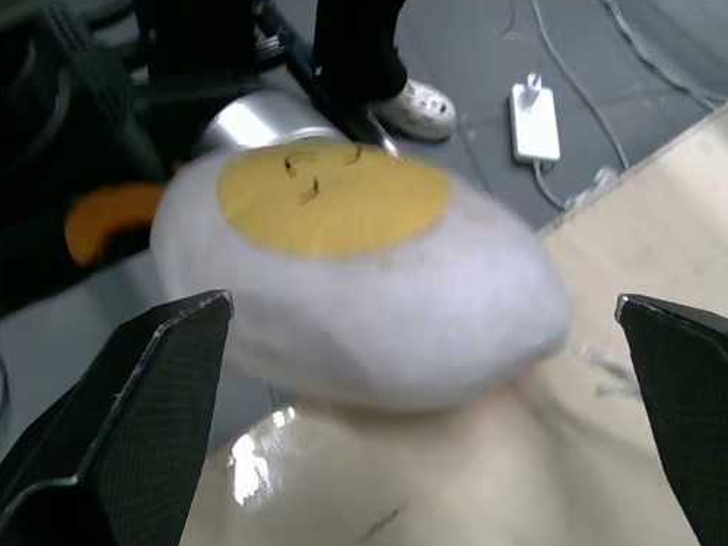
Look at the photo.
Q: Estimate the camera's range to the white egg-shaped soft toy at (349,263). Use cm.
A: 11.2 cm.
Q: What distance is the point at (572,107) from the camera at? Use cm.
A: 117.7 cm.
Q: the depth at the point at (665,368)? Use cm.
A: 8.8 cm.
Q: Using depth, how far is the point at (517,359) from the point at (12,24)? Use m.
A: 0.164 m.
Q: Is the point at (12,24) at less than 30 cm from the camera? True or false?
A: True.
